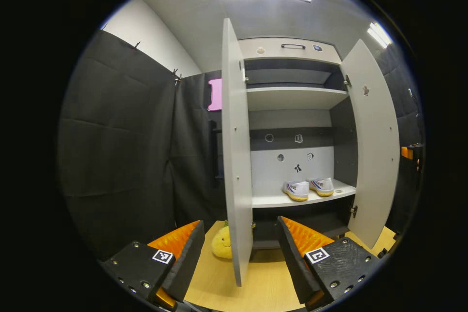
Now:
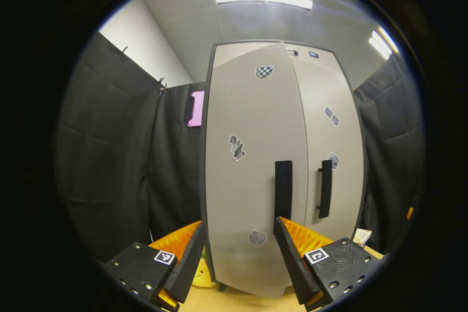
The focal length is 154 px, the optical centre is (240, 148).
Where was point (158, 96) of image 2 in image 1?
[175, 86]
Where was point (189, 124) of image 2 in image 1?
[209, 108]
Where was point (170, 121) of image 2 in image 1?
[190, 107]
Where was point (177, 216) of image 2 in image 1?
[202, 195]
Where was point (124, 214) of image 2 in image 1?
[149, 198]
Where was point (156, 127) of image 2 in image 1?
[176, 114]
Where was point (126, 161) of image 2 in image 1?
[151, 147]
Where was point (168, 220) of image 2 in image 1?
[192, 201]
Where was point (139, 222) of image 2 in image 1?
[164, 205]
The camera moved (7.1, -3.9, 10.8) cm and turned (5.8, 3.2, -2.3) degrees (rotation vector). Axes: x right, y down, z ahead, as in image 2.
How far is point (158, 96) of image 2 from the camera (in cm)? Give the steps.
Match in image 1: (175, 86)
Lens distortion: too large to triangulate
Estimated depth ~ 120.6 cm
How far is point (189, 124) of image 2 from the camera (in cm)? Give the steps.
Match in image 1: (209, 108)
Lens distortion: too large to triangulate
Estimated depth ~ 108.2 cm
